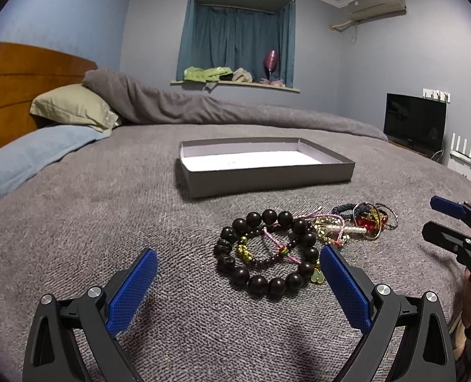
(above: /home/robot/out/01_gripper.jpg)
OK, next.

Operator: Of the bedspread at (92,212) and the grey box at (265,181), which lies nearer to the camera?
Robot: The bedspread is nearer.
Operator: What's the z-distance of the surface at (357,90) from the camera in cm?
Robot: The depth is 202.1 centimetres.
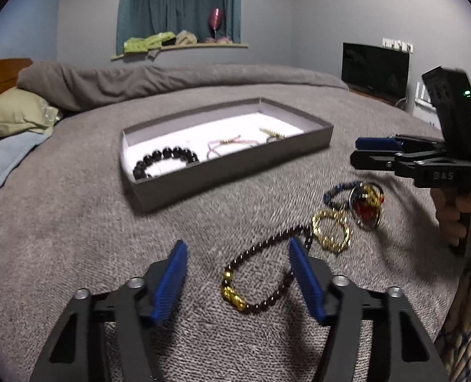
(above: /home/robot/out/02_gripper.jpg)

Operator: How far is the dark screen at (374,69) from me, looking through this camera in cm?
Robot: Estimated at 121.0 centimetres.
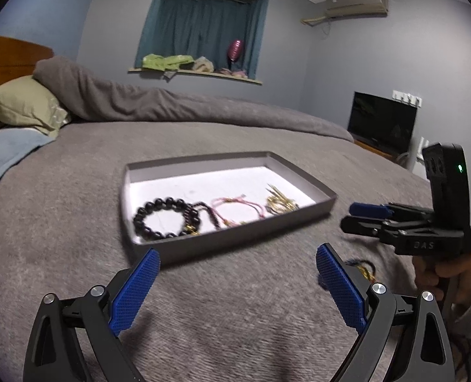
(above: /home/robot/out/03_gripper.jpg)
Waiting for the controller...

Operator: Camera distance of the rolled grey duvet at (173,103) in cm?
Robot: Approximately 81.6 centimetres.
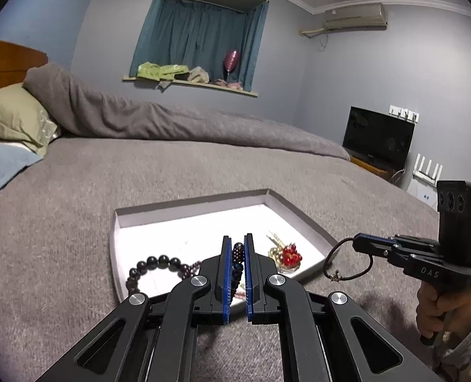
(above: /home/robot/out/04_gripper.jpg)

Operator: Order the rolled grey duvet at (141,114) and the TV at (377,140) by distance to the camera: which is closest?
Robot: I'd say the rolled grey duvet.
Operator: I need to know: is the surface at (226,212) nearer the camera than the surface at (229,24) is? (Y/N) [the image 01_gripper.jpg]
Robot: Y
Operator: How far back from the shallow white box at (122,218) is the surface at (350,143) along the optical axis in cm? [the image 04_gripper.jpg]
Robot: The surface at (350,143) is farther by 147.1 centimetres.
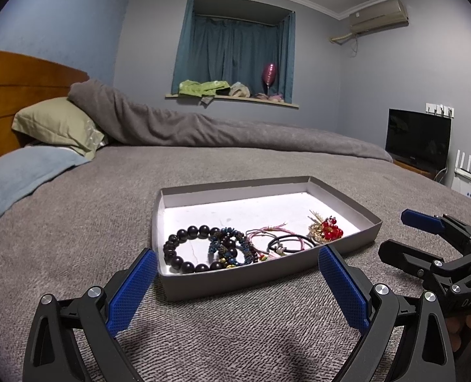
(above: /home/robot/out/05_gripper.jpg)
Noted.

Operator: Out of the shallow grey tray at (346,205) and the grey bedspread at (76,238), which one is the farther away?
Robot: The more distant is the shallow grey tray.
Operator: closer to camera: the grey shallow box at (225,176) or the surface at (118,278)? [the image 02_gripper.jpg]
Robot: The surface at (118,278) is in front.
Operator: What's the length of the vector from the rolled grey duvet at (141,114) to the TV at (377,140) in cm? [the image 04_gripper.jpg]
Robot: Best guess: 183.3 centimetres.
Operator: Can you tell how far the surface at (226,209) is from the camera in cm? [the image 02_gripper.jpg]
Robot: About 17.4 centimetres.
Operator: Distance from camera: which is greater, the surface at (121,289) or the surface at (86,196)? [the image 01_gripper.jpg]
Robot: The surface at (86,196) is further away.
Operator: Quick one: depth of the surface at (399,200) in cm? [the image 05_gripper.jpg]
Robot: The depth is 38.0 centimetres.
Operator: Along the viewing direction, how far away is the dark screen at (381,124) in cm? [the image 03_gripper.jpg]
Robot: Its depth is about 139.2 centimetres.
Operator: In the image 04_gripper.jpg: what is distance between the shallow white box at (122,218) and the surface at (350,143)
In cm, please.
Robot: About 204.5 centimetres, straight-line.
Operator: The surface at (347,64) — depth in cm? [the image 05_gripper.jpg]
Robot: Somewhere near 206.5 centimetres.
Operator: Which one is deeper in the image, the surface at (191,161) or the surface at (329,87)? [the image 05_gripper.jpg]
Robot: The surface at (329,87) is farther.
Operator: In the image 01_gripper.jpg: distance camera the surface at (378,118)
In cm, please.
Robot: 176.7 centimetres.
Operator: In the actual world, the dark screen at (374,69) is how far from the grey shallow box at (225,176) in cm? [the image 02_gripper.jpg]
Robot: 191.5 centimetres or so.
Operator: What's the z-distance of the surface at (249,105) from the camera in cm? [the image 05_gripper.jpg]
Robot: I'd estimate 225.1 centimetres.
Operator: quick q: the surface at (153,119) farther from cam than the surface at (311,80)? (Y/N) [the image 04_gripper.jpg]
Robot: N
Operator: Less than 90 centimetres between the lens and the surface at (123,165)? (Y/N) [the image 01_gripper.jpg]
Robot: Y
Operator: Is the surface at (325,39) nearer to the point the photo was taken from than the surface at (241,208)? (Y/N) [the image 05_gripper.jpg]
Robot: N
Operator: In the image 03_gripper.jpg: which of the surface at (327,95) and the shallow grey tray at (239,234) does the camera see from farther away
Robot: That would be the surface at (327,95).
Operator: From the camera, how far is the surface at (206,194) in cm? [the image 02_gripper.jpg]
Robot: 19.4 centimetres, roughly.
